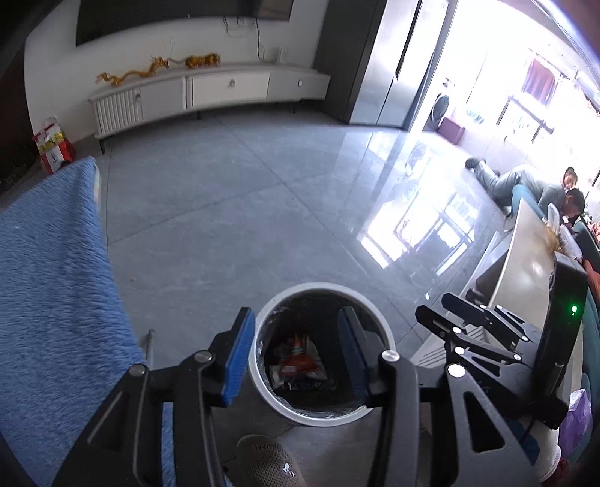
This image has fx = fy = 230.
[request] Given the spot at x=369, y=266 and the spot at x=467, y=132, return the one closer to the camera.
A. the spot at x=467, y=132
B. the spot at x=369, y=266
[reply] B. the spot at x=369, y=266
[request] Need to know the nearer one: the spot at x=332, y=343 or the spot at x=382, y=193.
A. the spot at x=332, y=343
B. the spot at x=382, y=193
[reply] A. the spot at x=332, y=343
[request] The spot at x=408, y=385 vs the spot at x=217, y=157: is the first one nearer the camera?
A. No
B. Yes
[reply] B. Yes
[request] Estimate the camera's range to the spot at x=353, y=193.
A. 0.52 meters
B. 1.06 meters
[reply] B. 1.06 meters
